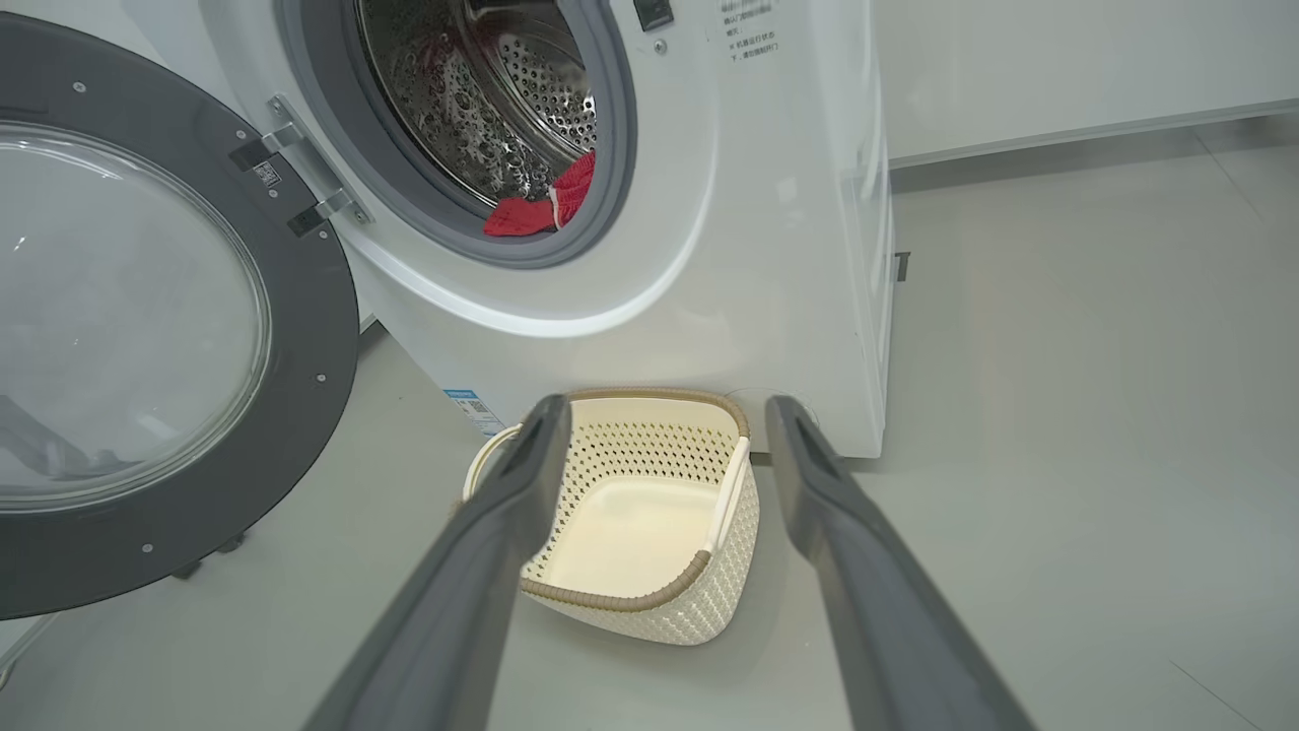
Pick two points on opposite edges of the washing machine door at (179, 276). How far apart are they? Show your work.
Physical size ≈ 43.5 cm
Opposite edges: (179, 76), (179, 571)
Size in pixels = 571 − 76 = 495 px
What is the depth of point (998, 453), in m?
0.51
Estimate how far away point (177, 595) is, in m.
0.90
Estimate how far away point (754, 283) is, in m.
0.42
